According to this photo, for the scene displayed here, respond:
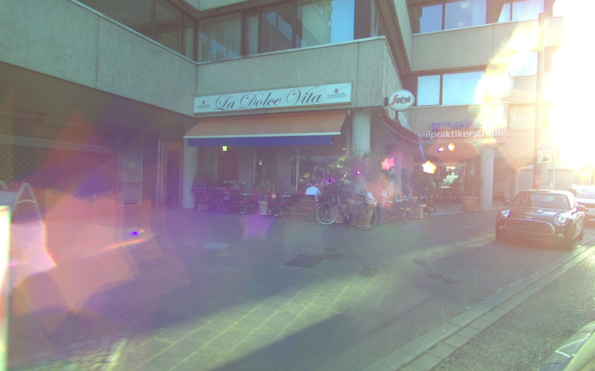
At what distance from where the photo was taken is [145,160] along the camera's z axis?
46.8ft

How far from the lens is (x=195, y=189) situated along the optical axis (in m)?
12.0

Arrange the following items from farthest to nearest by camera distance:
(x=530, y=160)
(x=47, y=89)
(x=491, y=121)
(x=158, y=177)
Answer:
1. (x=530, y=160)
2. (x=491, y=121)
3. (x=158, y=177)
4. (x=47, y=89)

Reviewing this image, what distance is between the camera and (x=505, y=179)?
37.9 metres

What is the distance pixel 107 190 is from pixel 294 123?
31.6ft

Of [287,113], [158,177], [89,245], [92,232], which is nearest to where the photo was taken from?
[89,245]

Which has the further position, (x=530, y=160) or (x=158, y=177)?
(x=530, y=160)

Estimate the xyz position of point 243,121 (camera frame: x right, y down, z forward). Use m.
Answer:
(-1.92, -2.22, 11.90)

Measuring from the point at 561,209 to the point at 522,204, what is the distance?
907mm

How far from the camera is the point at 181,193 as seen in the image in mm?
14390

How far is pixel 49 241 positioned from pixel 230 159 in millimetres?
13333

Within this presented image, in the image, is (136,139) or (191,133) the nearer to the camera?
(191,133)

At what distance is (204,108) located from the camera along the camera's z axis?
12.3 m

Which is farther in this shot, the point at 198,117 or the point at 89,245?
the point at 198,117

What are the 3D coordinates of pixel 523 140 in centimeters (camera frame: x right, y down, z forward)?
(1658, -318, 2455)

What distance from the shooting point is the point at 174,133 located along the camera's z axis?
14636 millimetres

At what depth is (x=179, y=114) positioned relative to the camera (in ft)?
41.1

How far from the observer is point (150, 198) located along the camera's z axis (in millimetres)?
14511

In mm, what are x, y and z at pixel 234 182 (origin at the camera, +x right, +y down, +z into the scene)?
(-2449, -103, 12956)

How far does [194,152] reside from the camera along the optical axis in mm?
13445

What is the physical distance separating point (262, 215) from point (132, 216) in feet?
13.7

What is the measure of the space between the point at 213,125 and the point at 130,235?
601cm

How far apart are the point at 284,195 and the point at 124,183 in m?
6.73
